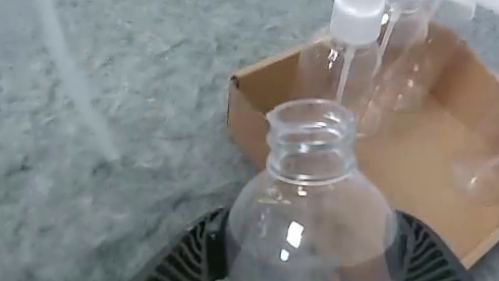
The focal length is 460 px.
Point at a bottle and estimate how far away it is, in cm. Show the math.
Location: (312, 228)
Edges: (226, 234), (396, 234)
Span in pixels = 396 − 226 = 170 px
True span ≈ 4.3 cm
Depth = focal length × true span ÷ span in pixels = 460 × 4.3 ÷ 170 = 11.6 cm
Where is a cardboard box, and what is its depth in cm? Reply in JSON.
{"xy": [404, 159], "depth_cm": 28.1}
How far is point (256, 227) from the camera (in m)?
0.116
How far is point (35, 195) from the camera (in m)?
0.236
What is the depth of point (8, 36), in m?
0.292
